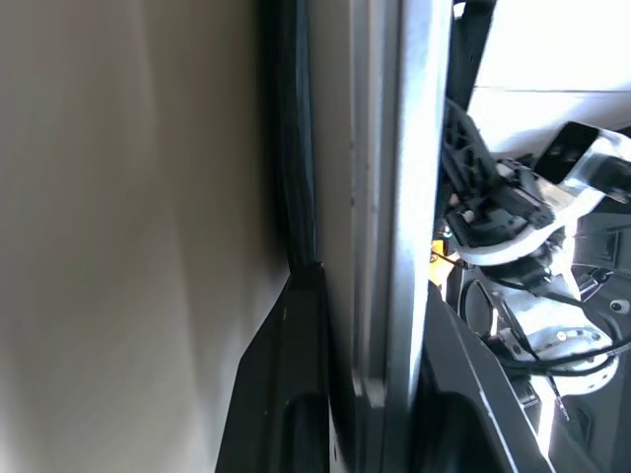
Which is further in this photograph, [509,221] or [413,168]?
[509,221]

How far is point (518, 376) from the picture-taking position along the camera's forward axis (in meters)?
0.29

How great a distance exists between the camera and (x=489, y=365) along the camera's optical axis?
0.212 ft

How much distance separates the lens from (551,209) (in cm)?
23.4

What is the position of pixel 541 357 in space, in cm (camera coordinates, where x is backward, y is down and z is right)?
(-28.3, 9.0, 16.6)

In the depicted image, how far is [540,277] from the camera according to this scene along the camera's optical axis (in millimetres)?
254

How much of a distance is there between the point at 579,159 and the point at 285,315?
236 millimetres

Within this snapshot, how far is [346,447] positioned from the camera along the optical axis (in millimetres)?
68

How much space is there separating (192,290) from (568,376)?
29.8 cm

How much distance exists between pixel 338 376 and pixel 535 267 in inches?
9.06

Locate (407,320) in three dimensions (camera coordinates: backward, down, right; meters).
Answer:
(-0.056, 0.012, 0.013)

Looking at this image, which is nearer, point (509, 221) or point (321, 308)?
point (321, 308)

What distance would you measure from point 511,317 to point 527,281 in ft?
0.12

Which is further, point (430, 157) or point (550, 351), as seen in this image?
point (550, 351)

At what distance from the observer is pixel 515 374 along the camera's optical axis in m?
0.29

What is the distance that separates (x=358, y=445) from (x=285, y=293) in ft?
0.10

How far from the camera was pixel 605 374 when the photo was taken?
27.5cm

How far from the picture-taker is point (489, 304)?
323 millimetres

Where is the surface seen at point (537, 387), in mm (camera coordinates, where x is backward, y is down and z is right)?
(-289, 115, 167)

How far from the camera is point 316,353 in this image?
0.06m

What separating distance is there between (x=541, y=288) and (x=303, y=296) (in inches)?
9.51
